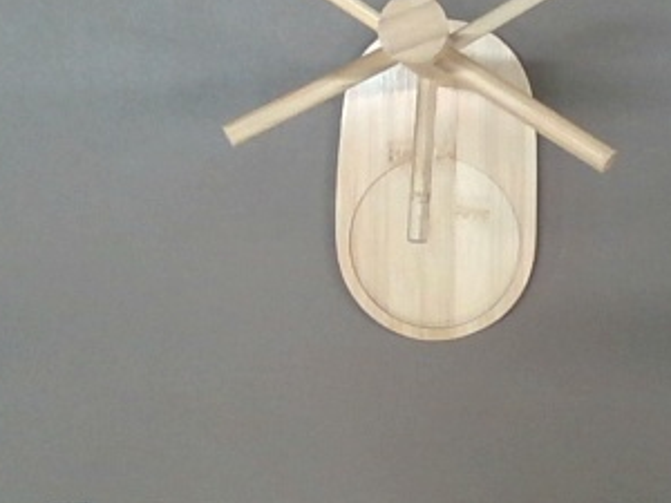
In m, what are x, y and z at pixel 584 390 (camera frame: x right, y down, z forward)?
(0.177, 0.098, 0.605)

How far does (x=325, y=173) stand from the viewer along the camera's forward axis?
0.608 meters

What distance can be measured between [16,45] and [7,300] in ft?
0.606

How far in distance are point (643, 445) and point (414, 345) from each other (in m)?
0.178

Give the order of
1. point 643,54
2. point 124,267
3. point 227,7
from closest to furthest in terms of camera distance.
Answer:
1. point 643,54
2. point 227,7
3. point 124,267

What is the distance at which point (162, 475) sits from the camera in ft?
2.172

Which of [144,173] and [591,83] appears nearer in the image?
[591,83]

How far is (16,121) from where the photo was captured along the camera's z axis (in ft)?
2.078

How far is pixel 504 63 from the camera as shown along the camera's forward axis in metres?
0.568

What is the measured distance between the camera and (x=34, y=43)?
0.622 m

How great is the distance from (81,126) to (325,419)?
0.894 ft

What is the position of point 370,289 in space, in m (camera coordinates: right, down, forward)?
(0.025, 0.026, 0.608)

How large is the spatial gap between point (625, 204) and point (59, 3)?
41.6 centimetres

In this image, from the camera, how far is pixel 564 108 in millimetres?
576

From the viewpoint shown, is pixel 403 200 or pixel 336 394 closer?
pixel 403 200

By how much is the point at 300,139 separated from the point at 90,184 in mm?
156

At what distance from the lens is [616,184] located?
57.9 centimetres

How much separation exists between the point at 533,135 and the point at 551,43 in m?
0.063

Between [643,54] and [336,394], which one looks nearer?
[643,54]

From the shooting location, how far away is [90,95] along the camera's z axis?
62.2 centimetres

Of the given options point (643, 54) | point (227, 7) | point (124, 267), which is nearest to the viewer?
point (643, 54)

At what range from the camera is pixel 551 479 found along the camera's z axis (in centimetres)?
61.8

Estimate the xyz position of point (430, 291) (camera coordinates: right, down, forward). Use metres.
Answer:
(0.067, 0.028, 0.602)
